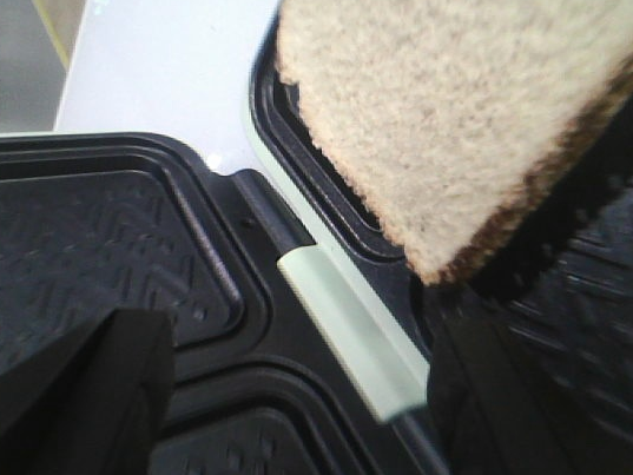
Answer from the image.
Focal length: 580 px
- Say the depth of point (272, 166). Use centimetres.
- It's about 26.3 centimetres away.
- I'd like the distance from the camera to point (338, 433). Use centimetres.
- I'd estimate 18.9 centimetres.
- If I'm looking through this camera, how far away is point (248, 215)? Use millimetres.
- Its depth is about 257 millimetres.
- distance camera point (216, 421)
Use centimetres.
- Around 18.6 centimetres.
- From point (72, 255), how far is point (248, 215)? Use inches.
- Straight line: 2.9 inches.
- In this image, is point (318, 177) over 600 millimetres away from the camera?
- No
